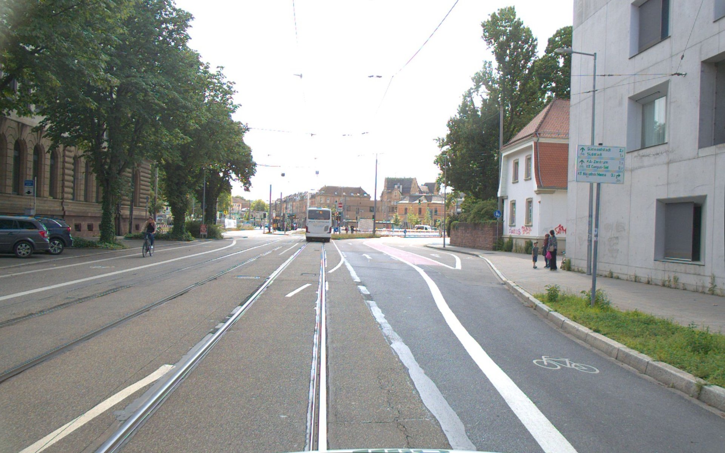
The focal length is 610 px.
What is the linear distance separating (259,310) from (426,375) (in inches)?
207

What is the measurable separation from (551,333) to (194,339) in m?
6.01

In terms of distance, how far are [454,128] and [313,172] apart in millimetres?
22085

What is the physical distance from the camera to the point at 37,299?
37.8ft

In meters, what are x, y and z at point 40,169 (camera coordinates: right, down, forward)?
(-19.87, -3.07, 36.98)

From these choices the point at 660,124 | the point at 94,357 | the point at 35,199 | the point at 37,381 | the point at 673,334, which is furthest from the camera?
the point at 35,199

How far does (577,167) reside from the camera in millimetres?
12708

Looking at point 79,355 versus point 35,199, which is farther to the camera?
point 35,199

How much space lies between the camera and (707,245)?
57.1 ft

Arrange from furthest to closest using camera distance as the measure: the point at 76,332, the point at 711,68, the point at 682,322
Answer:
the point at 711,68
the point at 682,322
the point at 76,332

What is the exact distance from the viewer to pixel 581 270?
2556cm

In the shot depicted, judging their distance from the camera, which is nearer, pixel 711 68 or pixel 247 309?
pixel 247 309

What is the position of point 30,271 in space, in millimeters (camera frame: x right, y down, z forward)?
(-9878, 1364, 17829)

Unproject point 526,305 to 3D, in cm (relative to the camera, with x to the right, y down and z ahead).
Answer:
(378, 188, 1455)

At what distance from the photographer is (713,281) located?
1701 cm

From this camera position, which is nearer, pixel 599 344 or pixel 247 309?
pixel 599 344

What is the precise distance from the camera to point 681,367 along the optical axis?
7284 mm

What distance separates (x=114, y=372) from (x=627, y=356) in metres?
6.53

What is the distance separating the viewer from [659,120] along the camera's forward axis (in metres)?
21.3

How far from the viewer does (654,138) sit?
21554 mm

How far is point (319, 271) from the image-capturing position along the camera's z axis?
20079 mm

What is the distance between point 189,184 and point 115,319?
4133 centimetres

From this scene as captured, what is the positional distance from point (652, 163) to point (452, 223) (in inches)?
1794
